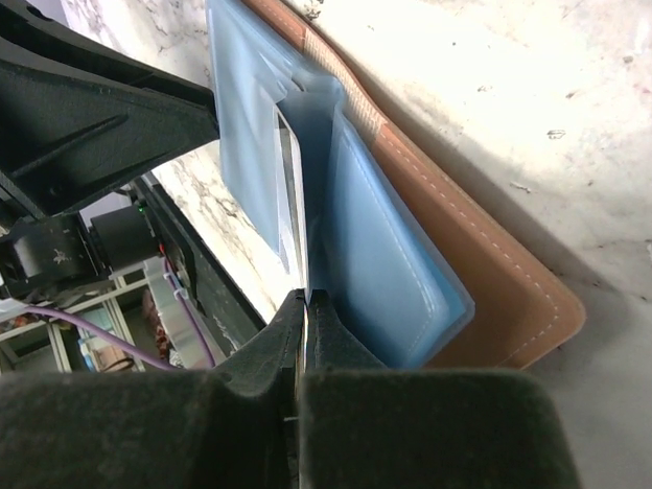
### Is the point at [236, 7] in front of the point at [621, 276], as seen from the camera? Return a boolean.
False

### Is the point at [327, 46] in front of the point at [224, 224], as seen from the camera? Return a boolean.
True

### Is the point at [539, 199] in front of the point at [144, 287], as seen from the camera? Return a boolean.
True

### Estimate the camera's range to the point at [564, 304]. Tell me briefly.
Its depth is about 0.079 meters.

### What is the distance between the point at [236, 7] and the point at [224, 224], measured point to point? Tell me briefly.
Roughly 0.157 meters.

